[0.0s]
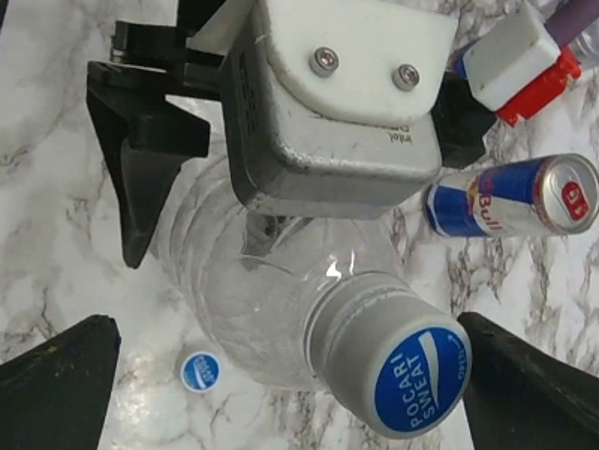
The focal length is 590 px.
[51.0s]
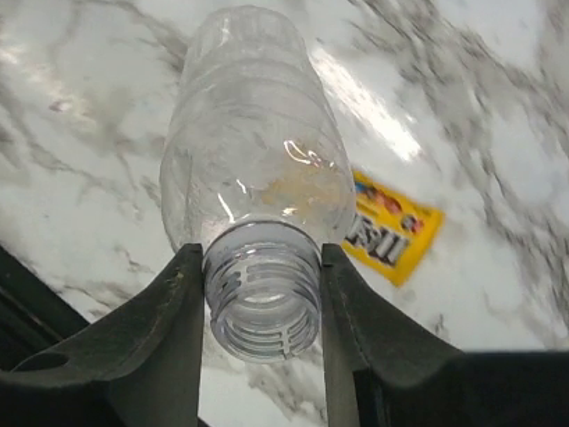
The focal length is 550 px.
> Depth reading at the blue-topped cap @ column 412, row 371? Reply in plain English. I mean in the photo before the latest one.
0.121 meters or so.
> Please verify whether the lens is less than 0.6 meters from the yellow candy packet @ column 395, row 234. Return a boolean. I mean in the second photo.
true
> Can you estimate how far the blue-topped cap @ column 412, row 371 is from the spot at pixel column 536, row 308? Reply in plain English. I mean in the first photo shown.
roughly 0.450 meters
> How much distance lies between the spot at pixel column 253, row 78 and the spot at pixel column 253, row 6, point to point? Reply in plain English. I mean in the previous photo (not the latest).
Roughly 0.015 meters in a straight line.
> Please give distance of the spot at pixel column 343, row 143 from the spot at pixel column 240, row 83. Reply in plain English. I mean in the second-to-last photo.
About 0.026 meters.
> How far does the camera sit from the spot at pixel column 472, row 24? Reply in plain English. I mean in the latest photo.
I'd estimate 0.385 meters.
